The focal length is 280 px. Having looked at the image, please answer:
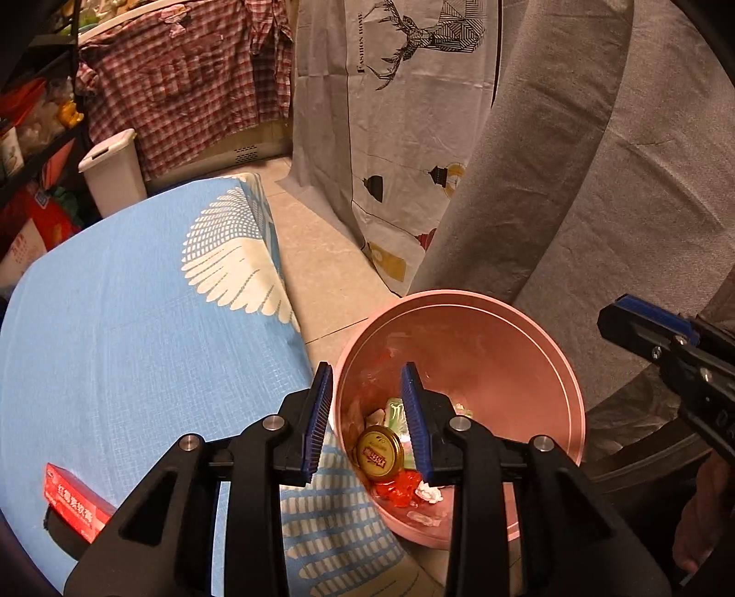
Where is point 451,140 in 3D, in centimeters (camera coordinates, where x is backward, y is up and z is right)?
(-35.5, 23.3, 12.2)

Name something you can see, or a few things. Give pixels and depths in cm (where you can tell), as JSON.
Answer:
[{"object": "deer-print cloth", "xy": [391, 115], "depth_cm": 40.0}, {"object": "white lidded bin", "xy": [113, 172]}, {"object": "gold jar lid", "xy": [380, 453], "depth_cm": 32.7}, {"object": "grey curtain", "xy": [574, 161], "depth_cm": 21.3}, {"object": "blue-clothed table", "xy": [115, 322]}, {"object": "red box", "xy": [76, 503]}]

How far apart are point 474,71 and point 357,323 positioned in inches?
20.38

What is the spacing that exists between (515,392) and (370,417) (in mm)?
203

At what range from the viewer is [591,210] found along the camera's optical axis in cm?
22.2

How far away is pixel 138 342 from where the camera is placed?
17.7 cm

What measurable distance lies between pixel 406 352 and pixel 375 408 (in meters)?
0.112

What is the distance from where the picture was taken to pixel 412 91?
341 millimetres

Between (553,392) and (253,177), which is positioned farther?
(253,177)

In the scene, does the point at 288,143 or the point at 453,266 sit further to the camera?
the point at 288,143

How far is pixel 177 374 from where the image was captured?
167 mm

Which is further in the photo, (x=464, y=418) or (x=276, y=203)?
(x=276, y=203)

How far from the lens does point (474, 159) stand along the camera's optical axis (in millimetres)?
277

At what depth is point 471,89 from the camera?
27.9 centimetres

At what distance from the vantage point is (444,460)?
0.064 meters

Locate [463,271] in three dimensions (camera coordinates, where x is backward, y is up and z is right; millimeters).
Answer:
(-359, 37, 126)

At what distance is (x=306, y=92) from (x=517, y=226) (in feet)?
2.583

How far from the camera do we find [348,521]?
0.121m
